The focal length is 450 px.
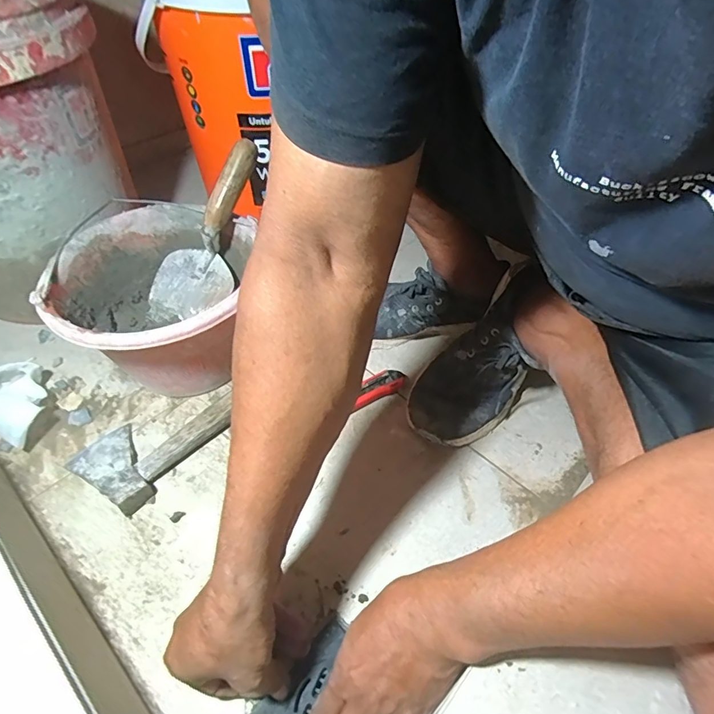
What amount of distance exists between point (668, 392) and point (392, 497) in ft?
0.980

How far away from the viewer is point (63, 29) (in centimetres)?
49.0

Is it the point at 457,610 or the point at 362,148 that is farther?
the point at 457,610

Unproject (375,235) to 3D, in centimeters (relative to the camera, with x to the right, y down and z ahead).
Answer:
(1.1, -7.5, 27.8)

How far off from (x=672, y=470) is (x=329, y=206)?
0.233m

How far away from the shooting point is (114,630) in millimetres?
428

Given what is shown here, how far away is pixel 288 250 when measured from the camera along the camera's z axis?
0.946 feet

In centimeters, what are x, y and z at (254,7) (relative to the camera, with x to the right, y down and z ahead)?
(-9.3, -31.7, 40.9)

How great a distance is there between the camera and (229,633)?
32.7cm

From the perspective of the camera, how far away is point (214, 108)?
2.271ft

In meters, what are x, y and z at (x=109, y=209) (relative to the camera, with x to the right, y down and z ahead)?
(-0.328, -0.195, 0.602)

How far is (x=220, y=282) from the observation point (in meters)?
0.606

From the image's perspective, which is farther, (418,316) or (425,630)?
(418,316)

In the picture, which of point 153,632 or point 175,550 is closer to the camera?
point 153,632

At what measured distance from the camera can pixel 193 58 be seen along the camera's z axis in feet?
2.047

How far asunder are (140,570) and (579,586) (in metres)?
0.410

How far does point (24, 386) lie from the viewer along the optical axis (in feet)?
1.818

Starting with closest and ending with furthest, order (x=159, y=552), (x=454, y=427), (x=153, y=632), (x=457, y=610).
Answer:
(x=457, y=610) → (x=153, y=632) → (x=159, y=552) → (x=454, y=427)

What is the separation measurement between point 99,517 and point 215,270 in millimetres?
324

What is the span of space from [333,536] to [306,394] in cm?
24.1

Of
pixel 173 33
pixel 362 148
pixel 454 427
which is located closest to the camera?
pixel 362 148

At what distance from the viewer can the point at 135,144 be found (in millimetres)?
928

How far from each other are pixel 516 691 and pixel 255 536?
8.04 inches
